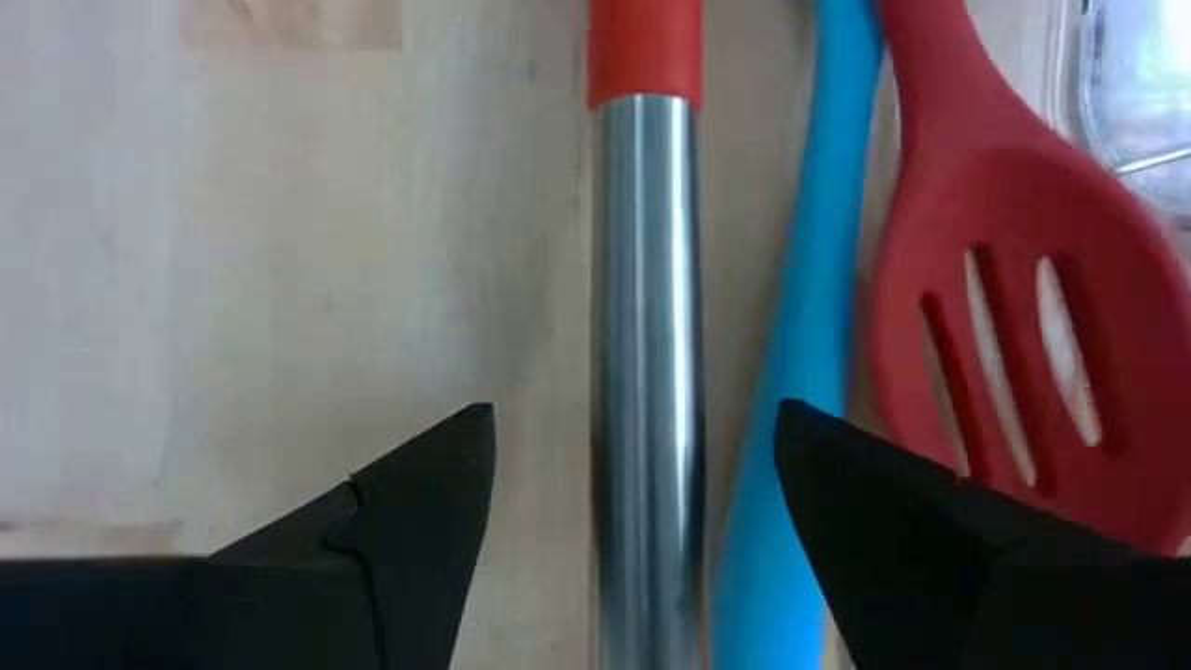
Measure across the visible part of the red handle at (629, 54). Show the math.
Physical size ≈ 1.9 cm
Endpoints: (588, 54), (700, 54)
Size in the image = 700 - 588 = 112 px
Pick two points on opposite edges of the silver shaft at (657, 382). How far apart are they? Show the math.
Physical size ≈ 1.6 cm
Endpoints: (596, 382), (700, 382)
Size in the image = 700 - 596 = 104 px
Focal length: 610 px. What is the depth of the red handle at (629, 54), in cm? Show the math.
Distance = focal length * physical size / size in the image = 610 * 1.9 / 112 = 10.3 cm
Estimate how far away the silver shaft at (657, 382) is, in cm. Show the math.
Distance = focal length * physical size / size in the image = 610 * 1.6 / 104 = 9.4 cm
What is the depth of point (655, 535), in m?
0.09
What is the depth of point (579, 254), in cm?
11.9
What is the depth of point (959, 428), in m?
0.10
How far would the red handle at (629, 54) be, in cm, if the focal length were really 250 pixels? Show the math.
Distance = focal length * physical size / size in the image = 250 * 1.9 / 112 = 4.2 cm
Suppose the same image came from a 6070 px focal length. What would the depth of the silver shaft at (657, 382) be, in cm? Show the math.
Distance = focal length * physical size / size in the image = 6070 * 1.6 / 104 = 93.4 cm
